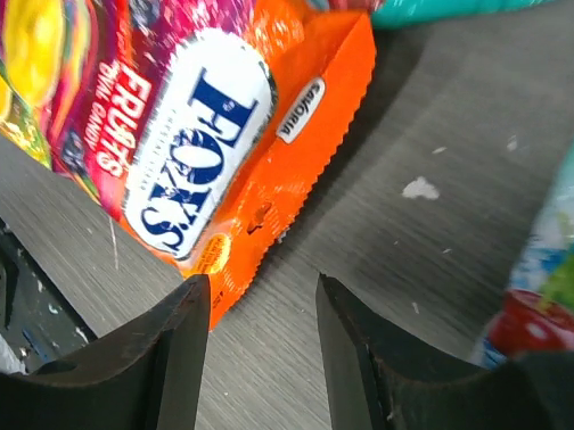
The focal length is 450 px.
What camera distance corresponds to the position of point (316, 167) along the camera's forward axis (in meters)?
0.143

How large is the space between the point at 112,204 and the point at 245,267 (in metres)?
0.060

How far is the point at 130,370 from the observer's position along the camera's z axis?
69 mm

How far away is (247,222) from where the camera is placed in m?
0.158

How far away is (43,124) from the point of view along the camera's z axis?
0.174 metres

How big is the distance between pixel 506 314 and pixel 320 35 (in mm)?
85

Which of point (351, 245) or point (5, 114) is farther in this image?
point (5, 114)

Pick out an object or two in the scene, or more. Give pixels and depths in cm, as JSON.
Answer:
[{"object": "orange-red packet", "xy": [196, 148], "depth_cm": 14.7}]

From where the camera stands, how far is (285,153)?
14.4 cm

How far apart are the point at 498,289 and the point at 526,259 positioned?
0.021 meters

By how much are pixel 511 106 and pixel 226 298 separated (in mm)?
119

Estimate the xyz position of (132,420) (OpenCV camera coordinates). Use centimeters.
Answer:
(-2.3, 3.1, 6.5)

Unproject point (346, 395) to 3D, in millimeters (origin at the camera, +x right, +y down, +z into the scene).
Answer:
(13, 39, 95)

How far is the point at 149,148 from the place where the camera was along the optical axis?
15.4 centimetres

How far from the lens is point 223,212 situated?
6.42 inches

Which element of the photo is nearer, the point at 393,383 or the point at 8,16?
the point at 393,383

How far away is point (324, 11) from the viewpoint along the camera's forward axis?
12.3cm

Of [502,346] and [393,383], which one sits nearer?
[393,383]
